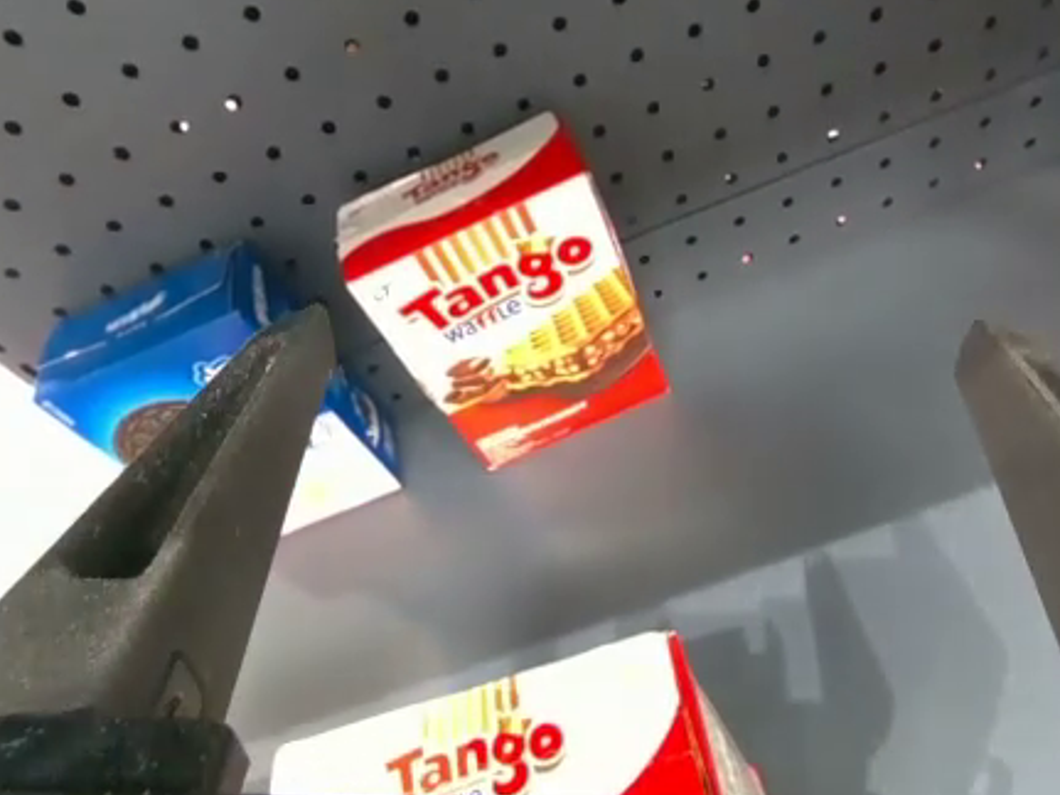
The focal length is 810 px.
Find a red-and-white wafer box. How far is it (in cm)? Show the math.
Position in the image: (507, 294)
Opposite edges: (394, 349), (617, 246)
Size in the image = sqrt((617 - 394)^2 + (349 - 246)^2) = 246 px
True size ≈ 10.3 cm
Distance from the camera = focal length * true size / size in the image = 810 * 10.3 / 246 = 33.9 cm
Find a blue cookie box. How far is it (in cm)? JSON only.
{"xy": [161, 380], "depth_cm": 33.2}
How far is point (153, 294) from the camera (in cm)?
34.5
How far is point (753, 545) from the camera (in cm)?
33.6
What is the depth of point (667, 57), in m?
0.337
